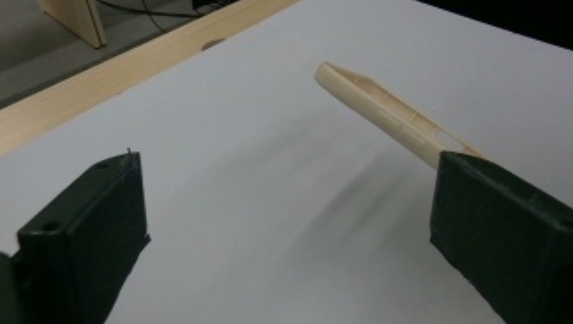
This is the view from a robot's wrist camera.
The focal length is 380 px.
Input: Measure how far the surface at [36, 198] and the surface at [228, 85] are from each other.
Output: about 8.0 inches
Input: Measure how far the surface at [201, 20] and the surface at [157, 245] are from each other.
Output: about 14.7 inches
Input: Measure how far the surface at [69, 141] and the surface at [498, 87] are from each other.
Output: about 16.6 inches
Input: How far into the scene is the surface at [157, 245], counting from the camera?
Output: about 10.4 inches
